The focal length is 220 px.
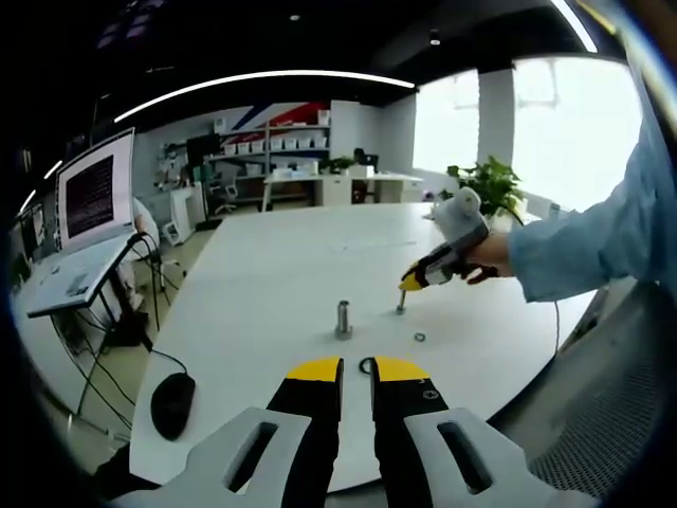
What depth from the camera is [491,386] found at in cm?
25.0

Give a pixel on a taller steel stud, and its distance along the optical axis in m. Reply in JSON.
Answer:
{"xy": [343, 318], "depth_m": 0.346}

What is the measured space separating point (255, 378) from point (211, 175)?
4.10 m

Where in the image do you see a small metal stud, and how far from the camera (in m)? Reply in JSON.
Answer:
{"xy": [402, 307], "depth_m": 0.422}

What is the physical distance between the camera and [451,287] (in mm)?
503

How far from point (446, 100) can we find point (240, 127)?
15.184 feet

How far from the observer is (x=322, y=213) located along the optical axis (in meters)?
1.09

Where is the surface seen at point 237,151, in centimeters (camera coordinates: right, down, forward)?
(-264.4, -247.2, 428.4)

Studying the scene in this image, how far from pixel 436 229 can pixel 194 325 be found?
91.5cm

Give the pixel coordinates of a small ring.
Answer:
(419,338)

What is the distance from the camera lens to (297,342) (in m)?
0.35

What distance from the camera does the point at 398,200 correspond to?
319.5 centimetres

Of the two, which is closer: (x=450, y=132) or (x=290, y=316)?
(x=290, y=316)

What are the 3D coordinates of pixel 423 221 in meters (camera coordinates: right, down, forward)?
(0.337, -0.174, 1.007)

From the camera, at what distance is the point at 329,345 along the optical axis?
345 mm

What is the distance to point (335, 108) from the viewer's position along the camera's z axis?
466.6 centimetres

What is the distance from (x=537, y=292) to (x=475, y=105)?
353.9 cm

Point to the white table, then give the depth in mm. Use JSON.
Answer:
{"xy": [275, 286], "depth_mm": 497}

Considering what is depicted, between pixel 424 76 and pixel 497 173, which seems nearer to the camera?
pixel 497 173

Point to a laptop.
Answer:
(93, 201)

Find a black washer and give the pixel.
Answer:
[366, 366]

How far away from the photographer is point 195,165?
2.92 meters

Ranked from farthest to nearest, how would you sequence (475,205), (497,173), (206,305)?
1. (497,173)
2. (206,305)
3. (475,205)
